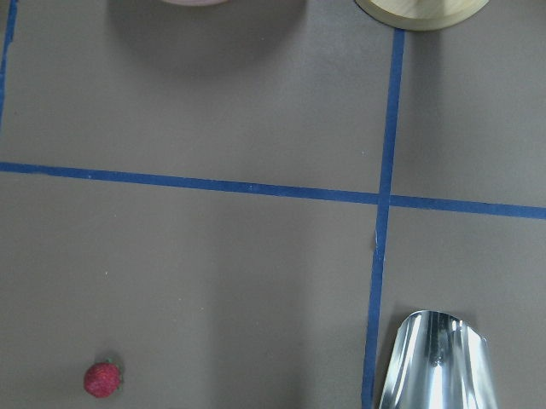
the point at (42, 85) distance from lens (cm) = 40.7
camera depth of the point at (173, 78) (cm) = 38.8
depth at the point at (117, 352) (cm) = 38.2
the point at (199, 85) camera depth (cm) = 38.4
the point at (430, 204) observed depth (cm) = 35.0
